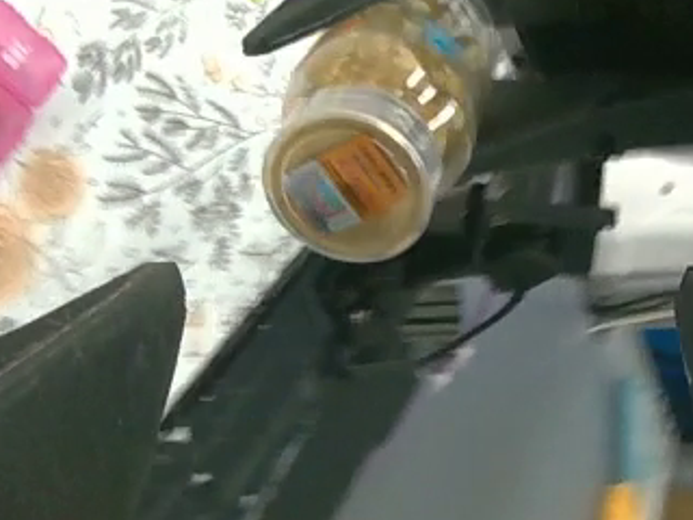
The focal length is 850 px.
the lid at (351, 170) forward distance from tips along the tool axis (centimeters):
4.2
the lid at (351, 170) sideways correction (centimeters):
left: 1.8
